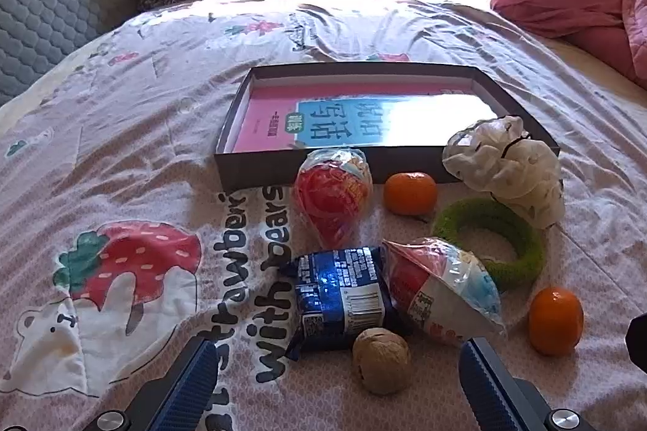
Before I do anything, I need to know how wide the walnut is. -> approx. 0.029m
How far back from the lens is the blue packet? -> approx. 0.197m
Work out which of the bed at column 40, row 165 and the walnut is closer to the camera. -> the walnut
